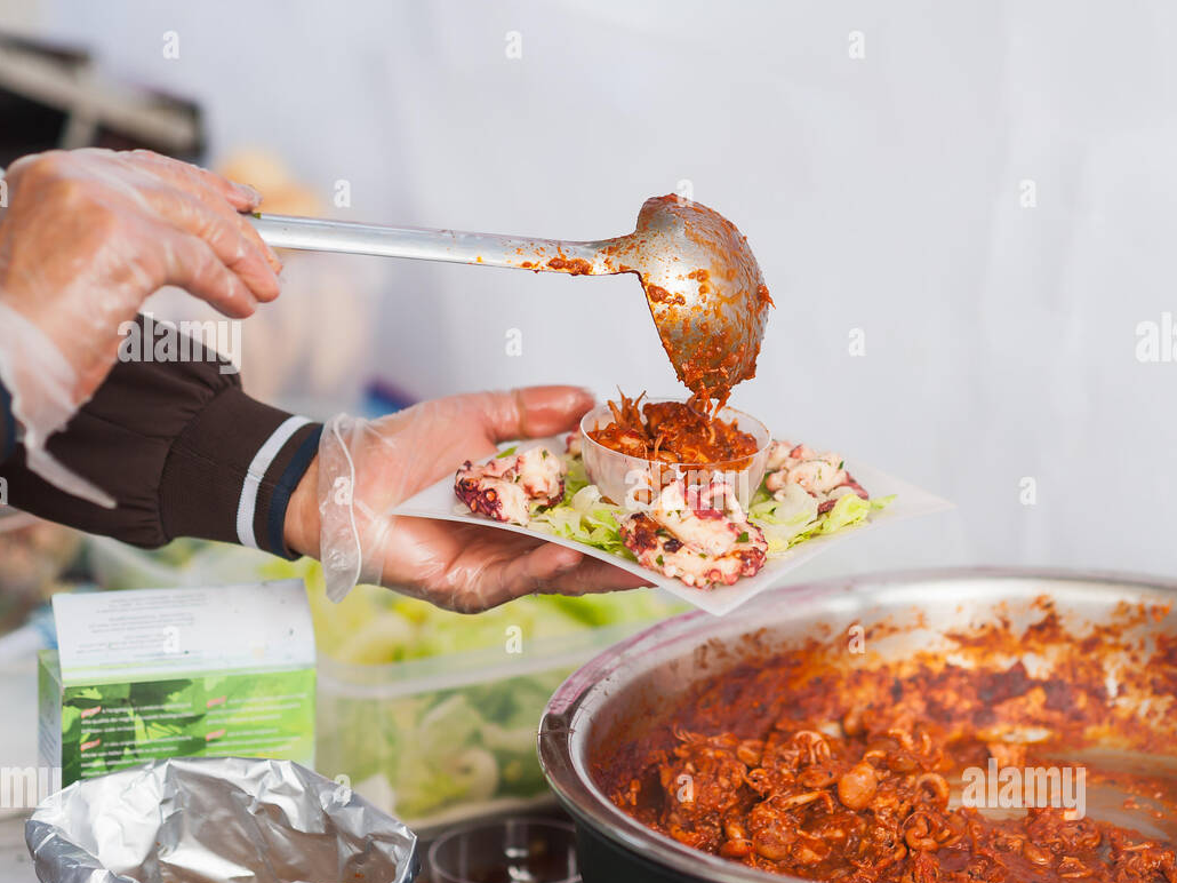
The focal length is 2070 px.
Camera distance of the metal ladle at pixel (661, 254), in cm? 75.0 cm
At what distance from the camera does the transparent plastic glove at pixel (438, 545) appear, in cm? 81.8 cm
